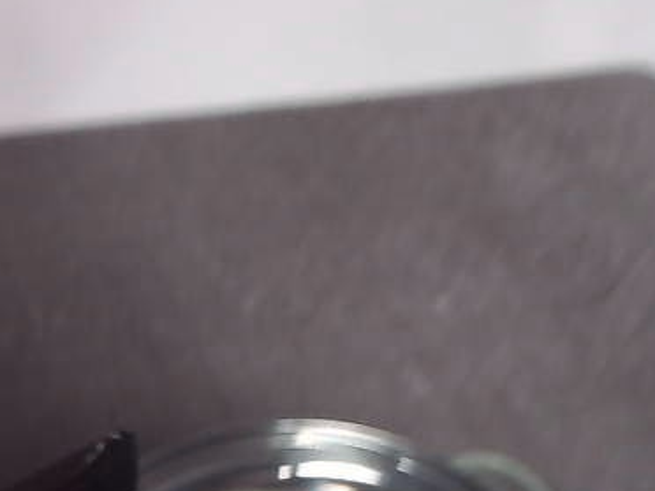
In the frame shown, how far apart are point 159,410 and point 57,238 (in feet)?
0.570

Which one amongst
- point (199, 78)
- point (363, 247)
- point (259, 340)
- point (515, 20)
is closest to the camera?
point (259, 340)

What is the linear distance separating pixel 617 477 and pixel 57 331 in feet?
1.325

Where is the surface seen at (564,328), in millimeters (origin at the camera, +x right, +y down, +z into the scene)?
(199, 69, 656)

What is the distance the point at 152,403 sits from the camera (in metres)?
0.530

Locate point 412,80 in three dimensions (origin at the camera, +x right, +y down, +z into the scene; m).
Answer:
(0.095, -0.184, 0.897)

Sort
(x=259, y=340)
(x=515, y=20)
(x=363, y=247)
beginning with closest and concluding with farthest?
(x=259, y=340) < (x=363, y=247) < (x=515, y=20)

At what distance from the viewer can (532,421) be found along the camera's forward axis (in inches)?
22.64

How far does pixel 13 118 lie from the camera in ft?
2.302

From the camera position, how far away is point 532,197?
2.587 feet

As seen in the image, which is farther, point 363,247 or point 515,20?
point 515,20

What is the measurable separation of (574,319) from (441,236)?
13.9cm

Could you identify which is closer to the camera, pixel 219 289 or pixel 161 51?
pixel 219 289

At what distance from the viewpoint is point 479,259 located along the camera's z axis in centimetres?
70.0

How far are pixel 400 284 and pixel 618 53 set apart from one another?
0.580 meters

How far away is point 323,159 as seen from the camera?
765 mm

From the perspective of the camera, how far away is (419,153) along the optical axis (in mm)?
808

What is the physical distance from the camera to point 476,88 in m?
0.935

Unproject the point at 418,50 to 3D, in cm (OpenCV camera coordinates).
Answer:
(9.8, -21.0, 87.0)

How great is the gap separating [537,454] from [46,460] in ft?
1.060

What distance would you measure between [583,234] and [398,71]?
27.4cm

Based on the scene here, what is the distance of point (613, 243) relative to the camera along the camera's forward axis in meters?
0.758

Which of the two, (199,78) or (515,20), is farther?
(515,20)
